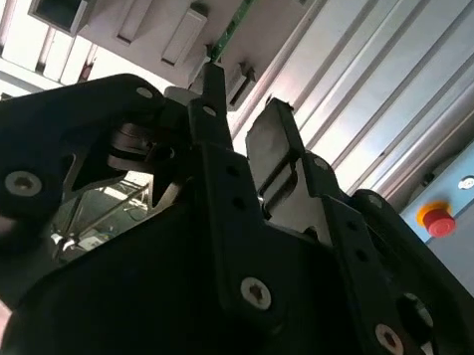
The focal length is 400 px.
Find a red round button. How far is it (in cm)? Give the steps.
Location: (440, 223)
Edges: (428, 211), (449, 234)
Apparent size = √((449 - 428)² + (234 - 211)²) = 31 px
Physical size ≈ 3.2 cm
Depth = focal length · physical size / apparent size = 400 · 3.2 / 31 = 41.3 cm
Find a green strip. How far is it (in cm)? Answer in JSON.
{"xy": [219, 47], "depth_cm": 34.5}
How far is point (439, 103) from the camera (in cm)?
39.5
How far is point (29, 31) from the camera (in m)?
0.355
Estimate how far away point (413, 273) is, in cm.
10.2
